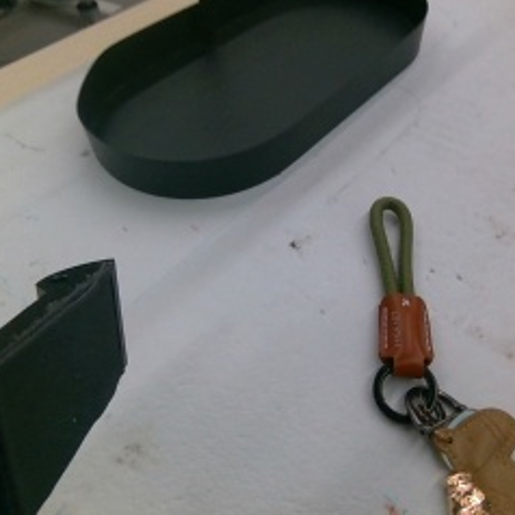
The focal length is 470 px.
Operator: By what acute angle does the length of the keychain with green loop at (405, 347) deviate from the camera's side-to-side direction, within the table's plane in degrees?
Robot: approximately 85 deg
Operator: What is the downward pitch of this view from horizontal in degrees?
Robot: approximately 53 deg
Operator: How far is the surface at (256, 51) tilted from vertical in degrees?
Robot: approximately 89 deg
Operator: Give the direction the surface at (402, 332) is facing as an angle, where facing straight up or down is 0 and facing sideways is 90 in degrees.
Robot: approximately 7 deg
